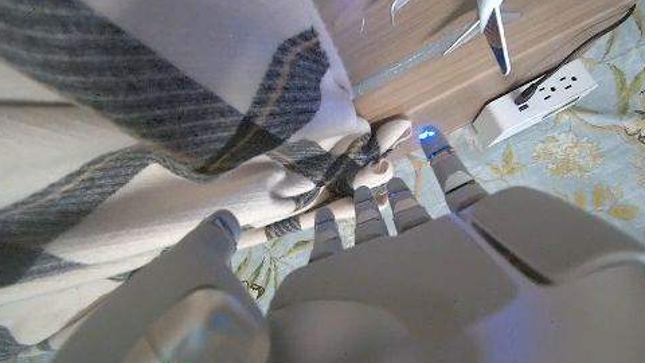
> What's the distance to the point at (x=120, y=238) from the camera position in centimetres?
17.9 centimetres
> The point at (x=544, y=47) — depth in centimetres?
31.0 centimetres
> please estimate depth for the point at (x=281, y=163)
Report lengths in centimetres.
25.2 centimetres
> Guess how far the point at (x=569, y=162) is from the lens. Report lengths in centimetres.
43.4 centimetres
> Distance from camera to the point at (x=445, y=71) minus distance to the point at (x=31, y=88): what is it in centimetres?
15.3 centimetres
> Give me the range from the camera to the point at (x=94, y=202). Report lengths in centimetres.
18.1 centimetres
